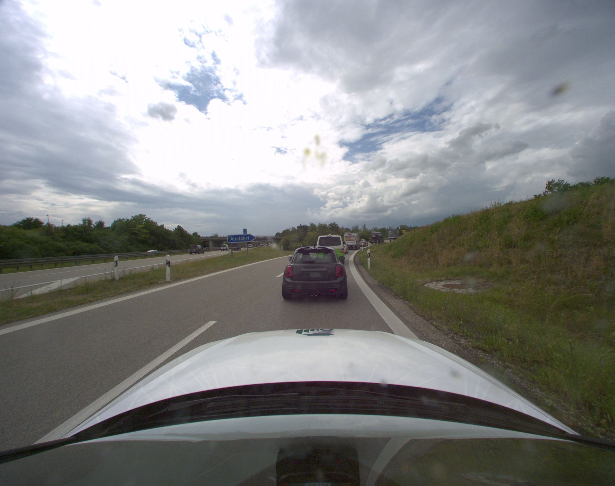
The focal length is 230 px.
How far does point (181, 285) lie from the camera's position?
855cm

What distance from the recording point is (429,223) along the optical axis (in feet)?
78.4

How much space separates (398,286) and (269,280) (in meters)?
4.86

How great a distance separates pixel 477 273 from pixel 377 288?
3.74 meters

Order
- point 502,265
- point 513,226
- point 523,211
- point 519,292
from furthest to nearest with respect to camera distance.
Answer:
point 523,211 > point 513,226 > point 502,265 > point 519,292

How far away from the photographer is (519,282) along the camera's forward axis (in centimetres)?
649

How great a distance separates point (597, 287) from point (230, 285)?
9.87 metres

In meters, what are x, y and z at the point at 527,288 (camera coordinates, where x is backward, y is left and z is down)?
(-5.85, -5.48, 1.17)

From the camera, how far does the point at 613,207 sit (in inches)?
270

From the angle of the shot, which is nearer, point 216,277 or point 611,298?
point 611,298

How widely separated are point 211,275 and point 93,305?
5310 mm

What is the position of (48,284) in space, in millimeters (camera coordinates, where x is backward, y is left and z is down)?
(-9666, 11063, 1782)

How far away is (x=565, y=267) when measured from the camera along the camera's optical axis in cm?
619

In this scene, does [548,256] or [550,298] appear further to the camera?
[548,256]

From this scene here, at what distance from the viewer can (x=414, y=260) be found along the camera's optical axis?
49.9 feet

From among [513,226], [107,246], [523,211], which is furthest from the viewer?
[107,246]

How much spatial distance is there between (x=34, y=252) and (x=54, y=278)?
1498 inches

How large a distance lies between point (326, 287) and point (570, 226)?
27.4 feet

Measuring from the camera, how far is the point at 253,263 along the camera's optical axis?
1692 centimetres

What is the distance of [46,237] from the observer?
139ft

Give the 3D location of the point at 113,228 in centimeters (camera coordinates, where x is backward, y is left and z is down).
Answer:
(-6686, 5754, -388)

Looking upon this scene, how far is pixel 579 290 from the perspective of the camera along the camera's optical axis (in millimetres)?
5311

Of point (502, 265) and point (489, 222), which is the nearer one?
point (502, 265)
